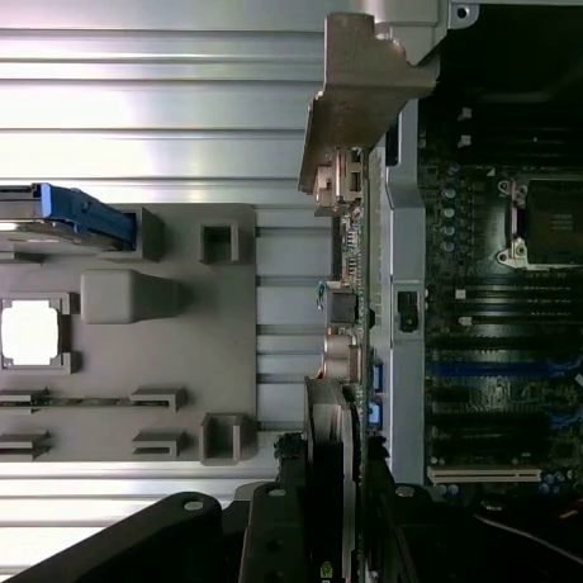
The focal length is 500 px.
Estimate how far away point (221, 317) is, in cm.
40.3
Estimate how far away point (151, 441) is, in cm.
38.1
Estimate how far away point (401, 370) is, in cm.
24.1
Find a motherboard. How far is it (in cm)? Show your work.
Pixel: (567, 266)
Edges: (564, 107), (564, 492)
Span in the image = 492 − 107 = 385 px
True span ≈ 30.5 cm
Depth = focal length × true span / span in the image = 500 × 30.5 / 385 = 39.6 cm
